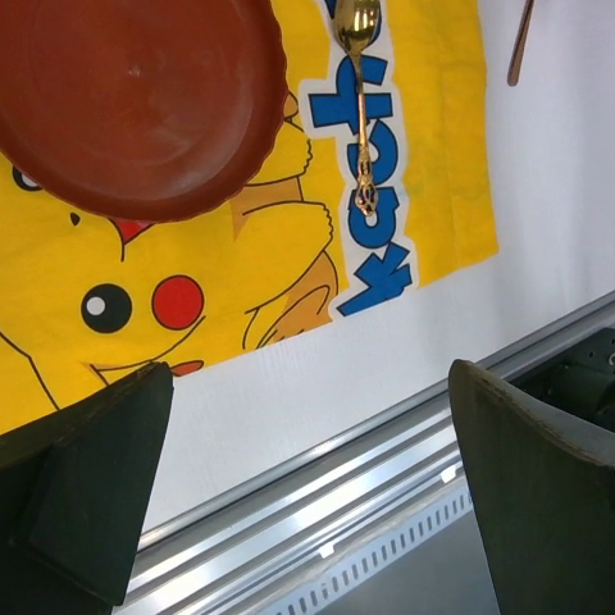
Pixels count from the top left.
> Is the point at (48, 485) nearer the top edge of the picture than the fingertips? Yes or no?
No.
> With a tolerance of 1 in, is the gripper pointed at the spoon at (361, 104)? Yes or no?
No
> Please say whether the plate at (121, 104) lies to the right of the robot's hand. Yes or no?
No
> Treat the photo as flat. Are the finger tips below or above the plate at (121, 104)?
Below.
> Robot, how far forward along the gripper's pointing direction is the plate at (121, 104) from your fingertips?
Roughly 187 mm.
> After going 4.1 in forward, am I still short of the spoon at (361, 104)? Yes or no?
Yes
